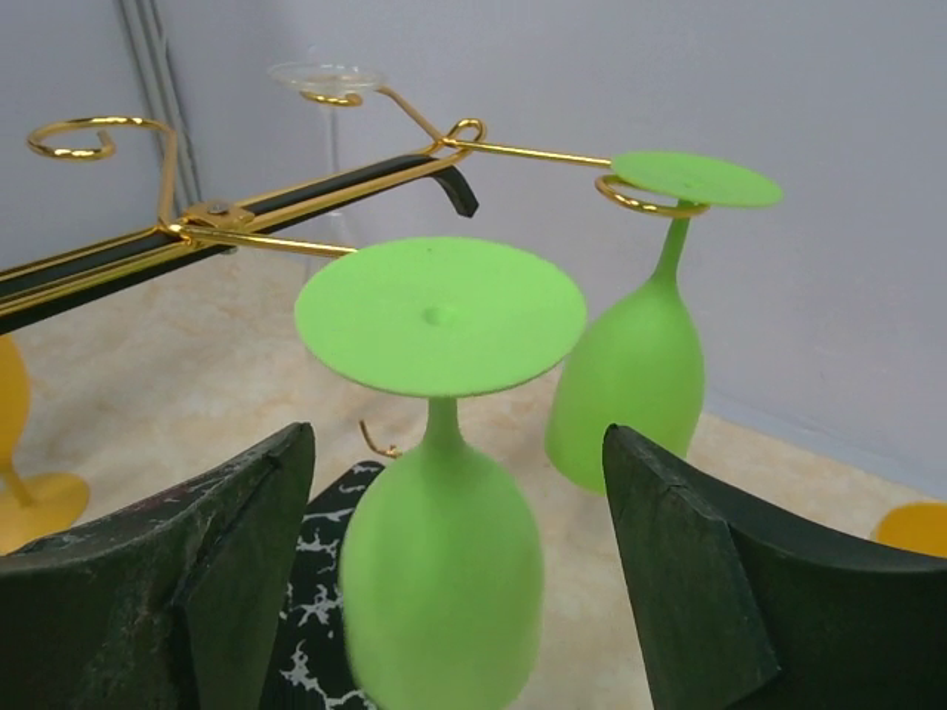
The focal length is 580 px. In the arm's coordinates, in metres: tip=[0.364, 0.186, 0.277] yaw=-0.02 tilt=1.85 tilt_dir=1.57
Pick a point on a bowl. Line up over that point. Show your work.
Bowl: pixel (437, 593)
Spot straight below the gripper: (459, 438)
Error right in the image ≈ -0.004 m
Error up in the image ≈ -0.005 m
Image right, in the arm's axes = (cos(yaw), sin(yaw)) = (cos(-0.02), sin(-0.02)) = (1.000, -0.020)
Image up, in the arm's axes = (-sin(yaw), cos(yaw)) = (0.020, 1.000)
Move = error right × image right + error up × image up = -0.004 × (1.000, -0.020) + (-0.005) × (0.020, 1.000) = (-0.004, -0.005) m
New position = tip + move = (0.364, 0.186) + (-0.004, -0.005) = (0.360, 0.181) m
Length of the move = √((-0.004)² + (-0.005)²) = 0.006 m
Lined up to begin with (within 0.02 m)? 0.006 < 0.02, so yes
